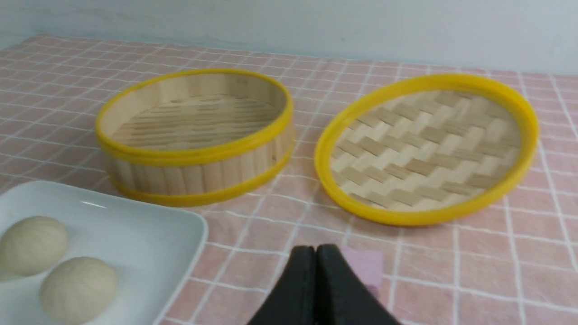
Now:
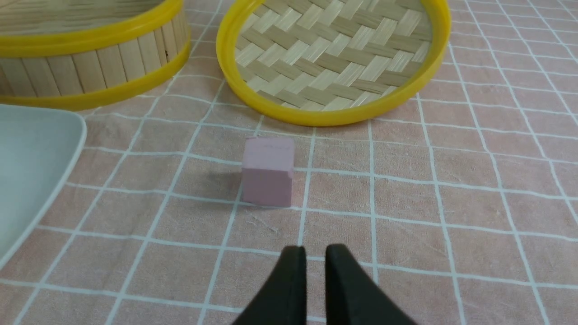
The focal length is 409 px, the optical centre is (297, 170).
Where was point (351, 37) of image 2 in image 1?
[439, 143]
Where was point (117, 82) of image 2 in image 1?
[232, 183]
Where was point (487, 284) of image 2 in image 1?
out of view
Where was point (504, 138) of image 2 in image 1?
out of view
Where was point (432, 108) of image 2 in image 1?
[521, 218]
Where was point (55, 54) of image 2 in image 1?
[189, 164]
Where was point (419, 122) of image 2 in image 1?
[506, 232]
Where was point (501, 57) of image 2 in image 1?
out of view
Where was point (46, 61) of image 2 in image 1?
[181, 169]
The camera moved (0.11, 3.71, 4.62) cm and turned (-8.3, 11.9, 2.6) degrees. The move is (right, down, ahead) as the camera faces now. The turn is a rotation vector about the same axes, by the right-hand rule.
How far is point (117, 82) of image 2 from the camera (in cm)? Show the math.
In image 1: (232, 183)
Lens distortion: small
Corrected for the turn = (232, 183) rotated by (8.3, -11.9, -2.6) degrees = (139, 128)
Shift in y = 128 - 82 = 46 px
Pixels from centre = 128 - 170 = -42 px
Depth = (focal length * move down - pixels from centre * move ahead) / shift = (409 * 3.71 - (-42) * 4.62) / 46 = (1517.39 - (-194.04)) / 46 = 1711.43 / 46 = 37.2 cm
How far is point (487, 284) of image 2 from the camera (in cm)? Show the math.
In image 1: out of view, so can't triangulate
Estimated depth: about 24.8 cm
